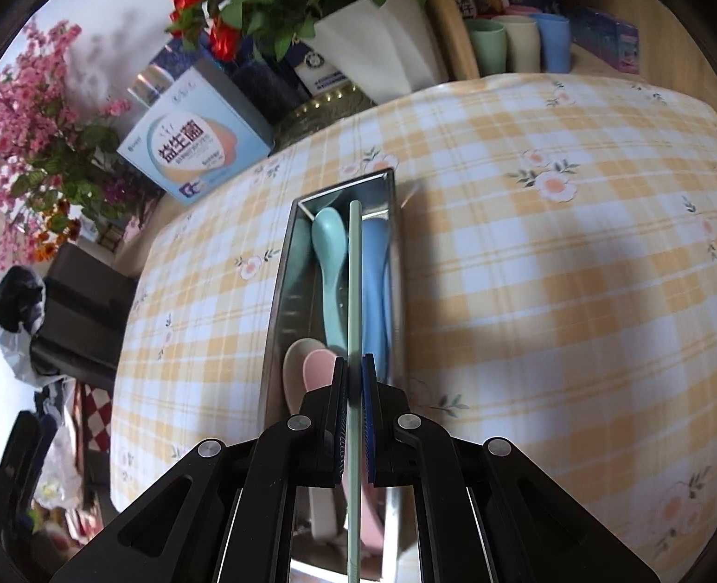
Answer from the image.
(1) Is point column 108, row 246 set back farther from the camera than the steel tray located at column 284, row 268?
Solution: yes
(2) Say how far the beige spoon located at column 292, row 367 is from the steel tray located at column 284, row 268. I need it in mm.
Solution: It comes to 75 millimeters.
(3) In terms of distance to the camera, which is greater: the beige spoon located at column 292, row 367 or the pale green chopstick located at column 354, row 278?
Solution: The beige spoon sits farther back.
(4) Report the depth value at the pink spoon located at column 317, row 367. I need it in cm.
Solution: 18.4 centimeters or so.
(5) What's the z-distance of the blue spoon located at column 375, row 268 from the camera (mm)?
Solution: About 205 millimeters from the camera.
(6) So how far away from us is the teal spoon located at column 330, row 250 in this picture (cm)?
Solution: Approximately 23.6 centimeters.
